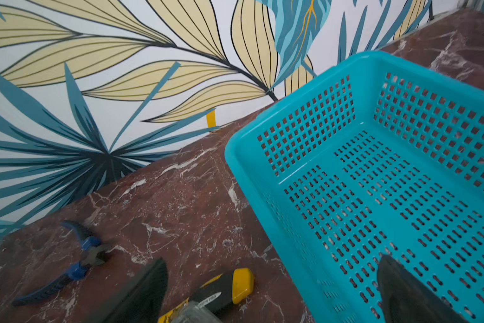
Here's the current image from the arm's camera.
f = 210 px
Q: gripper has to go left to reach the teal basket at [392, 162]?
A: no
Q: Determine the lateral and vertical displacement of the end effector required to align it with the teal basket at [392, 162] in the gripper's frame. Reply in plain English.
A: It's 0.179 metres right and 0.076 metres down in the gripper's frame.
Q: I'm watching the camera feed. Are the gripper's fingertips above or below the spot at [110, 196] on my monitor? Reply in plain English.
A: In the picture, the gripper's fingertips are below the spot at [110, 196].
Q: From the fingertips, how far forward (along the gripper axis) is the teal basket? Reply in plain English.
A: 0.205 metres from the fingertips.
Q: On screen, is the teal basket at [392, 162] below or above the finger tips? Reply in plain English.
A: The teal basket at [392, 162] appears above the finger tips in the photo.
